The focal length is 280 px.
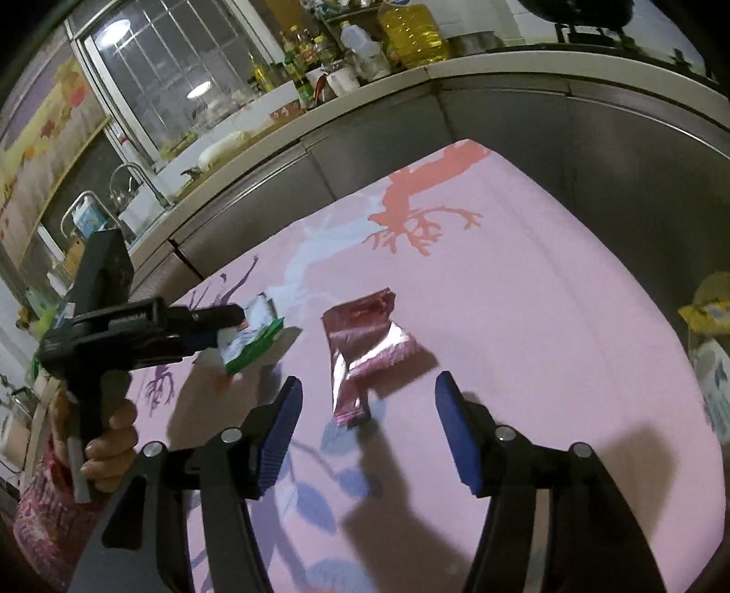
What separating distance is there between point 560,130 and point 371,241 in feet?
1.352

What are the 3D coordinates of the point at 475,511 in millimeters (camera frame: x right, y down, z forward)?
(49, 90, 98)

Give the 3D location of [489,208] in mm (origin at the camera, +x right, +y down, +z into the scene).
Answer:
(102, -87, 208)

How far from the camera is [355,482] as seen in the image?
0.130 m

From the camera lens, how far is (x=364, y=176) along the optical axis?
618 mm

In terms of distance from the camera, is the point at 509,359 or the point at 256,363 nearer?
the point at 509,359

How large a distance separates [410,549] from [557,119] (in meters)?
0.570

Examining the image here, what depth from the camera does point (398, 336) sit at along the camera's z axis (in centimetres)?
14.8

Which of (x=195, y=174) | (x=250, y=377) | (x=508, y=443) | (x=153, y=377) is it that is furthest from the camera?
(x=195, y=174)

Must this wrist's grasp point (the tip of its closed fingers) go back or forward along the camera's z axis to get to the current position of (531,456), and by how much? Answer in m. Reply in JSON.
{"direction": "back", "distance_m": 0.065}

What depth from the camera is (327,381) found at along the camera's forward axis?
0.180m

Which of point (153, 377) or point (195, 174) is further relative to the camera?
point (195, 174)

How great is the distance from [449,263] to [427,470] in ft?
0.452

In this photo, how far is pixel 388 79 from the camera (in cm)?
48.0

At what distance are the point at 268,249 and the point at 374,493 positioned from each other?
1.057 ft

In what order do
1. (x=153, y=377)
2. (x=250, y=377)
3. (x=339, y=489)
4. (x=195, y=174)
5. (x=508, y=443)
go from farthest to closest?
(x=195, y=174), (x=153, y=377), (x=250, y=377), (x=339, y=489), (x=508, y=443)

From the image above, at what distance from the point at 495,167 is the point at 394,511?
0.969 feet

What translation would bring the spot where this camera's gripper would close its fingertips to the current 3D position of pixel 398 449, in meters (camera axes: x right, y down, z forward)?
(0.015, 0.034, 0.003)

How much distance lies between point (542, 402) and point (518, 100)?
532mm

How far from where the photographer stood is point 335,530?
116 millimetres

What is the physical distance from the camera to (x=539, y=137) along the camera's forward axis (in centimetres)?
37.5

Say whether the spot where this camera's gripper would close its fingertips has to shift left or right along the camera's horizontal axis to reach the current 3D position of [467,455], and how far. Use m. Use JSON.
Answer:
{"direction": "right", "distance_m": 0.031}

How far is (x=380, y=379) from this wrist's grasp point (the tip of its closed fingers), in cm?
3.5

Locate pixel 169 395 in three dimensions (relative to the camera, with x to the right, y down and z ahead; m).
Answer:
(-0.231, 0.097, 0.259)

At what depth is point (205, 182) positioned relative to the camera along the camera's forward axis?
1.587 feet

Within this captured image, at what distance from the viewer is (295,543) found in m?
0.117

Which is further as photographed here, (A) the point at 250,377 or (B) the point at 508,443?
(A) the point at 250,377
